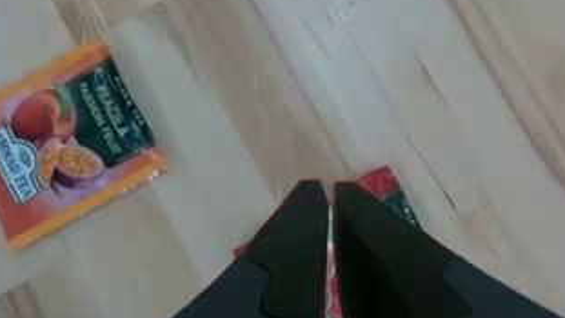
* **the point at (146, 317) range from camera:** 25.6 centimetres
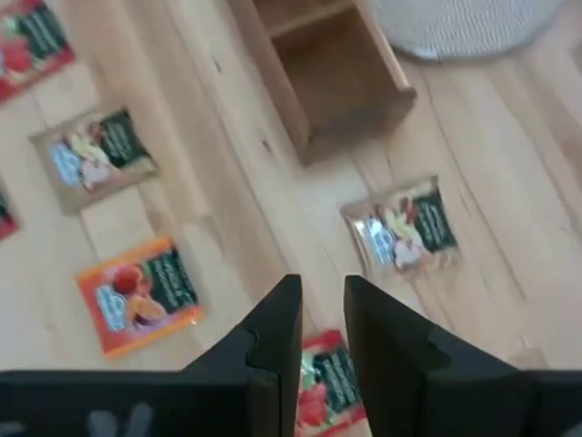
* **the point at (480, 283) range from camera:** 29.1 centimetres
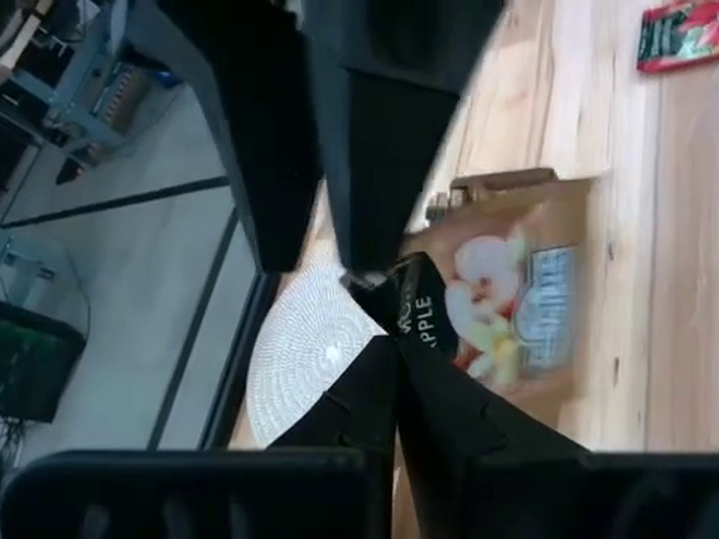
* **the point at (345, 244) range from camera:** 9.1 centimetres
